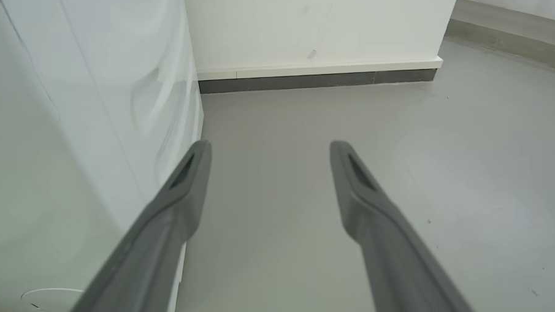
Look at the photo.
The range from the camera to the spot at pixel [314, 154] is 701 millimetres.
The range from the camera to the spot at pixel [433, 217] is 586 millimetres.
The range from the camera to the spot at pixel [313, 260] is 526 millimetres.
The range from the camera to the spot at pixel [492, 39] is 1101 millimetres.
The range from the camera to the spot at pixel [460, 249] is 542 millimetres.
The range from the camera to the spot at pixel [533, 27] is 1103 millimetres.
